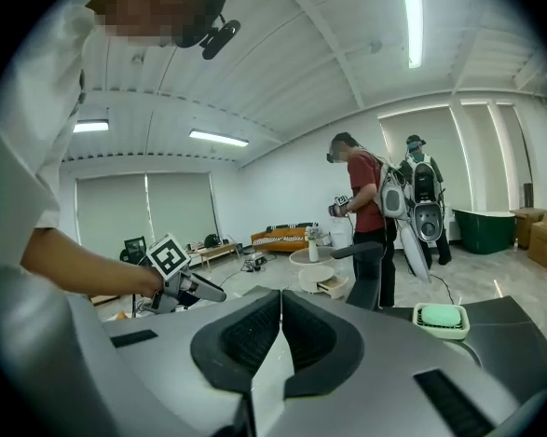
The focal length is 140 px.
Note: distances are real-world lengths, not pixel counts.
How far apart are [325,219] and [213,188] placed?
10.650 ft

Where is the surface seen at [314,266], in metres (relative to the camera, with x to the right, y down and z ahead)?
(0.427, 0.509, 1.385)

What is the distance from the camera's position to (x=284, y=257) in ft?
9.992

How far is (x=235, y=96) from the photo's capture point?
69.04 inches

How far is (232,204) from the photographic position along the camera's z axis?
442.0 cm

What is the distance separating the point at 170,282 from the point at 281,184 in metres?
3.580

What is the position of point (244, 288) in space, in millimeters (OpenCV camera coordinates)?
(-455, 1078, 2022)

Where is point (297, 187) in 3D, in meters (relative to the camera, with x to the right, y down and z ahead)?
(0.588, -0.753, 3.349)

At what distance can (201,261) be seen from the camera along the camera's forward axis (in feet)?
10.607

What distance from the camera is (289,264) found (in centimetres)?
264.8

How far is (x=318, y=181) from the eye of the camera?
299.2 cm

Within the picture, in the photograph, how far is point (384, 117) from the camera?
191.3cm

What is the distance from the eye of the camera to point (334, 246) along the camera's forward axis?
2.609 meters

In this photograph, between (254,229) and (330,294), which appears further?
(254,229)

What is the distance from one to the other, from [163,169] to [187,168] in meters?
0.645

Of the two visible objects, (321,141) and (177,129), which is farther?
(321,141)

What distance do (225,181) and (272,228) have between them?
6.980 ft

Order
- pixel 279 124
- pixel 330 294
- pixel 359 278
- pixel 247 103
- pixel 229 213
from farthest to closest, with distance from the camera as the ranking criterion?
1. pixel 229 213
2. pixel 279 124
3. pixel 247 103
4. pixel 330 294
5. pixel 359 278

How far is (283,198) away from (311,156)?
126.3cm

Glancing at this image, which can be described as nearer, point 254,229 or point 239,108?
point 239,108

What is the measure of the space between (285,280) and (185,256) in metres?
2.011

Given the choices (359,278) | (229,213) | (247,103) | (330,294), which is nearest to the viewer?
(359,278)

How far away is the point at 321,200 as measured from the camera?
3002 mm
